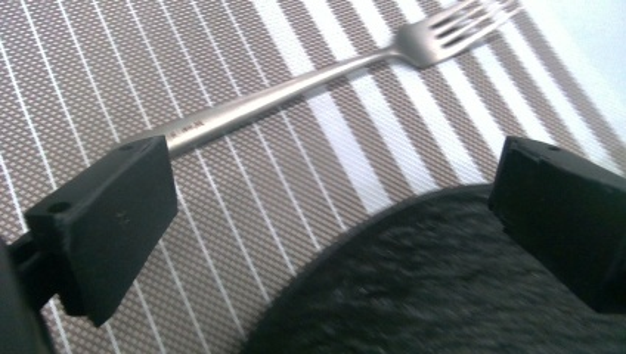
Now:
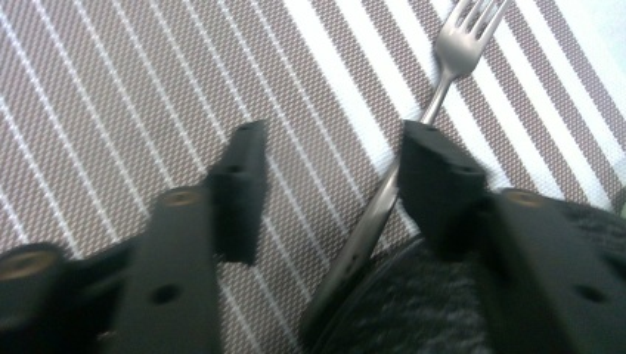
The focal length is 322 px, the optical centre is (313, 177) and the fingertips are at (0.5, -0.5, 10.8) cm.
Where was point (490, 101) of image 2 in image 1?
[457, 91]
